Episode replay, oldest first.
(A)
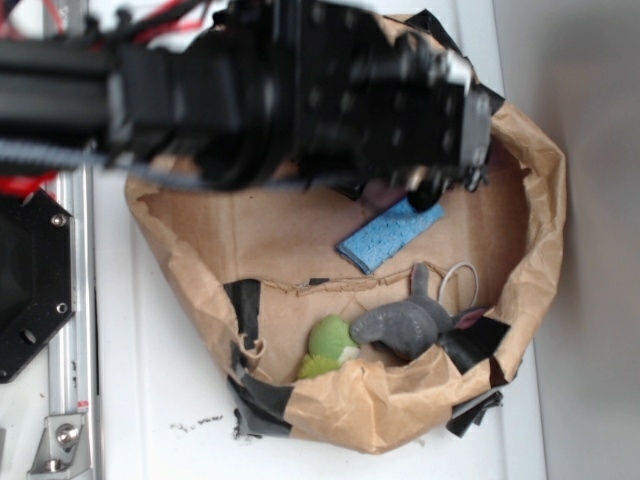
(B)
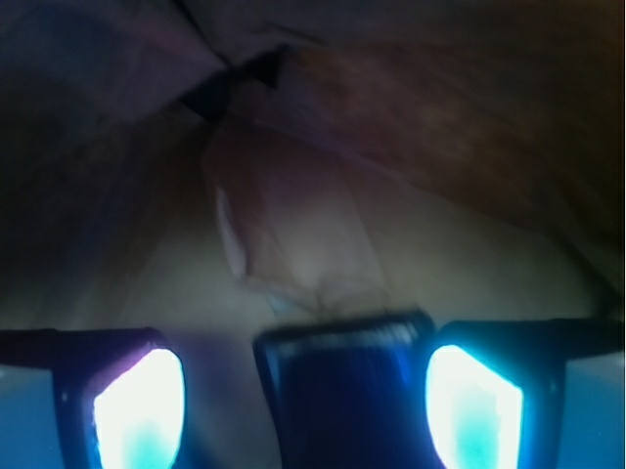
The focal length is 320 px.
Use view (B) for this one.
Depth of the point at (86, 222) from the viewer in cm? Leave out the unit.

9.5

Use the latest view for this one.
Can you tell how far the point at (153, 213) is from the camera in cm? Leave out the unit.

10.3

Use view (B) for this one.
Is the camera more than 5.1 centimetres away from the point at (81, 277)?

yes

